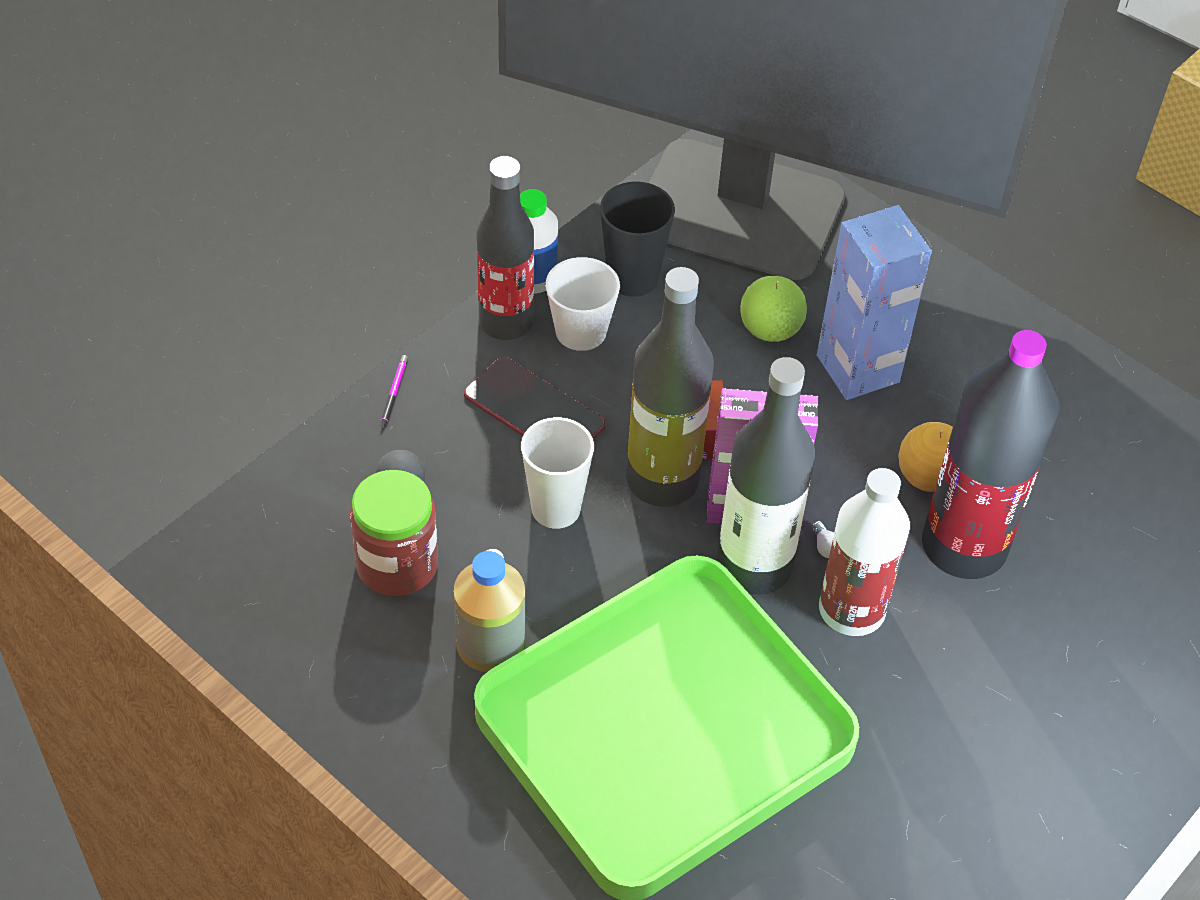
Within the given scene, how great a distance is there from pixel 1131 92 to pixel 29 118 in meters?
1.946

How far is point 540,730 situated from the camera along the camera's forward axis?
71.31 inches

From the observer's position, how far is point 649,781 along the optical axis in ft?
5.849

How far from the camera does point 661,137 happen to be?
337.0cm

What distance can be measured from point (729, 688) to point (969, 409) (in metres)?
0.349

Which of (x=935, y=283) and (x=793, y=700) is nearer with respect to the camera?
(x=793, y=700)

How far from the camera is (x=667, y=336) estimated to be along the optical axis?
5.918 ft

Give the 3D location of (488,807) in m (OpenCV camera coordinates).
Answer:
(-0.102, 0.326, 1.765)

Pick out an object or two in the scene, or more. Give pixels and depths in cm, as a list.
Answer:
- bottle [505, 257]: 200.1 cm

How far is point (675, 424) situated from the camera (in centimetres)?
186.9

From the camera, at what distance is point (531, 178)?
3.299m

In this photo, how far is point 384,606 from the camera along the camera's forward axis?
1.893 meters

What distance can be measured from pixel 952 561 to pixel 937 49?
515 millimetres

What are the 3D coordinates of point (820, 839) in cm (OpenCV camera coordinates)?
(20.0, 35.3, 175.6)

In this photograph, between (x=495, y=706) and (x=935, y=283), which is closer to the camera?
(x=495, y=706)

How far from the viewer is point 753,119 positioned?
2111 mm

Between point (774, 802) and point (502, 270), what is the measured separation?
2.061ft

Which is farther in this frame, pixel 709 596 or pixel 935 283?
pixel 935 283
